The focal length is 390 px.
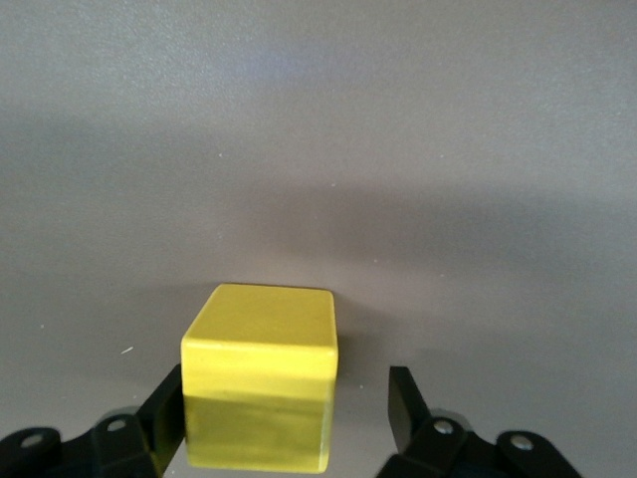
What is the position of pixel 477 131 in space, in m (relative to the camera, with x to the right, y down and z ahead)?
(0.061, -0.042, 0.149)

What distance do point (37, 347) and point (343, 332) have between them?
143 millimetres

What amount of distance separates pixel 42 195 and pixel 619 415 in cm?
27.8

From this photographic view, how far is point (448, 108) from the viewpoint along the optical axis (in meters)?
0.15

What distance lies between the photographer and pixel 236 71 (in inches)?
5.69

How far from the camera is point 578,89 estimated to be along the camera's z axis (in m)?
0.14

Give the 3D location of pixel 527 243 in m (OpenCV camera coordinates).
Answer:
(0.086, 0.001, 0.160)

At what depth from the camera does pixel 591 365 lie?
17.5 centimetres

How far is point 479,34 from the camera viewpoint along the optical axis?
140 millimetres

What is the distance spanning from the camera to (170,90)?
0.481ft

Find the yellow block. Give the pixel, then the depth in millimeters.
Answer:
[262,384], 125 millimeters

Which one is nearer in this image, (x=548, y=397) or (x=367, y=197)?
(x=367, y=197)

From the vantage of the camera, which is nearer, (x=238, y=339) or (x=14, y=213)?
(x=238, y=339)

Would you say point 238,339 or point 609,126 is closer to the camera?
point 238,339

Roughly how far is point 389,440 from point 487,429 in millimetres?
47

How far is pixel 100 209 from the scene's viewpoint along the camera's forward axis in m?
0.16

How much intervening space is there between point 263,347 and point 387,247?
2.67 inches

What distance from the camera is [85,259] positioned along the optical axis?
166 millimetres
